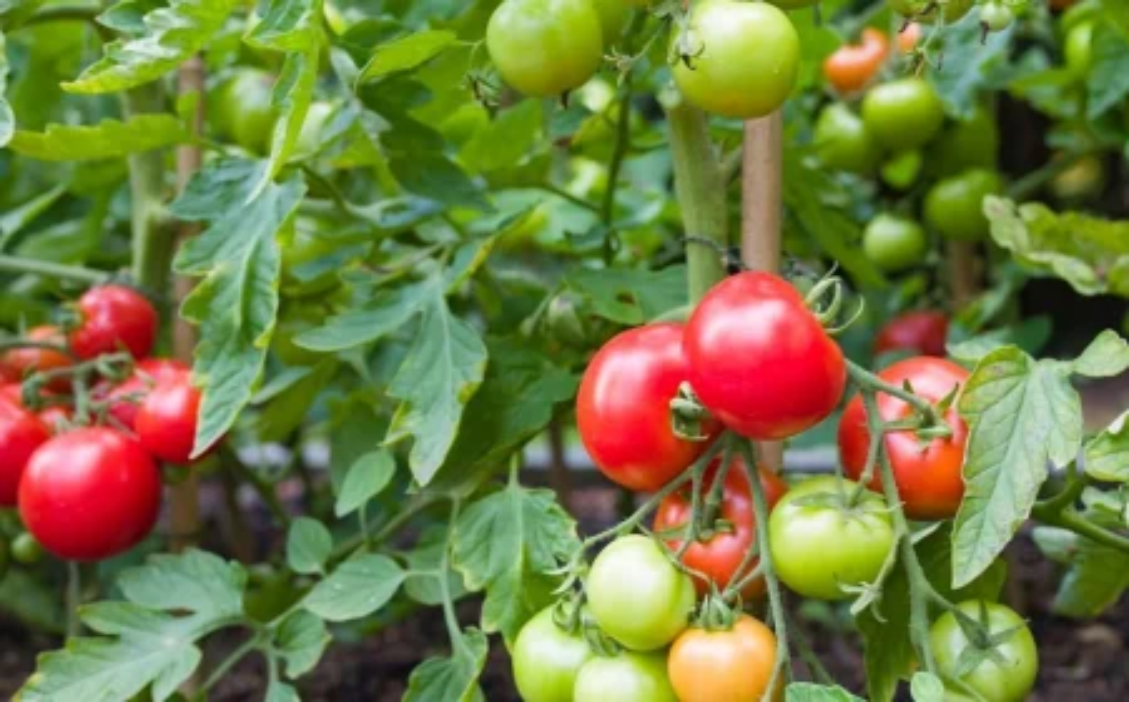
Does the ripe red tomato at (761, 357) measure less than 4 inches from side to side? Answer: yes
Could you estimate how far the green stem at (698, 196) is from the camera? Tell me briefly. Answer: Around 40 inches.
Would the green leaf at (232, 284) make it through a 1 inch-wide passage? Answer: no
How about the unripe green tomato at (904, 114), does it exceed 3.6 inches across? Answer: no
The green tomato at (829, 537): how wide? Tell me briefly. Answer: About 2 inches.
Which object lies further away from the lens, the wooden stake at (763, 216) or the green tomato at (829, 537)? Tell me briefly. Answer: Farther: the wooden stake
